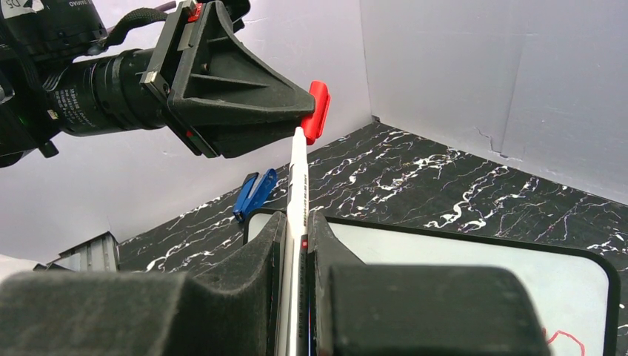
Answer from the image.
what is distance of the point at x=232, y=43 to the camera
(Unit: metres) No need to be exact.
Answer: 0.22 metres.
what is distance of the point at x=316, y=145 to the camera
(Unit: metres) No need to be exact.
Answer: 0.85 metres.
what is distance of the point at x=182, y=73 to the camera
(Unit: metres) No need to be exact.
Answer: 0.20 metres.
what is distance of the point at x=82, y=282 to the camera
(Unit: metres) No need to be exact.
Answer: 0.03 metres.
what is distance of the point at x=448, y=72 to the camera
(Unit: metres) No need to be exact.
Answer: 0.68 metres.
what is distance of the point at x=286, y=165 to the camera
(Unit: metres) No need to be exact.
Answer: 0.78 metres.
